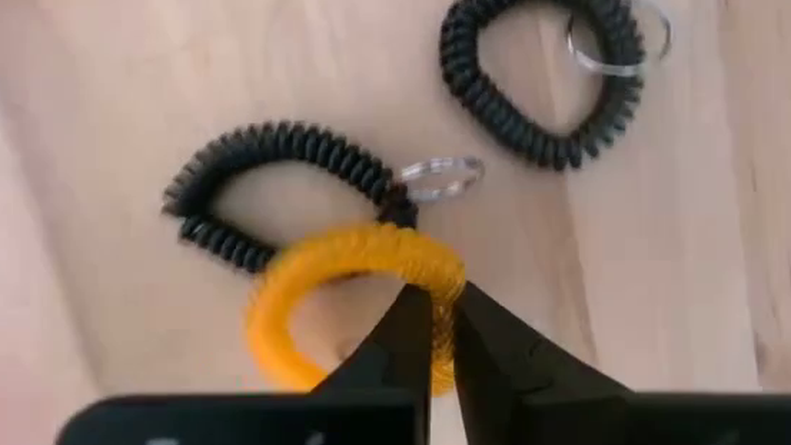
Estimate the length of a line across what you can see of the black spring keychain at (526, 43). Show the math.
Physical span: about 5.3 cm
Opposite edges: (457, 1), (634, 109)
Span in pixels = sqrt((634 - 457)^2 + (109 - 1)^2) = 207 px
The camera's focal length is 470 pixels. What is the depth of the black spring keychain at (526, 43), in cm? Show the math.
Distance from the camera = focal length * physical span / span in pixels = 470 * 5.3 / 207 = 12.0 cm
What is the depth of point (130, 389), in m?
0.127
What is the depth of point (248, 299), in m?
0.125
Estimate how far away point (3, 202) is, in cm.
11.8
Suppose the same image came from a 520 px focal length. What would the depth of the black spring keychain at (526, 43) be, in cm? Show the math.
Distance from the camera = focal length * physical span / span in pixels = 520 * 5.3 / 207 = 13.3 cm
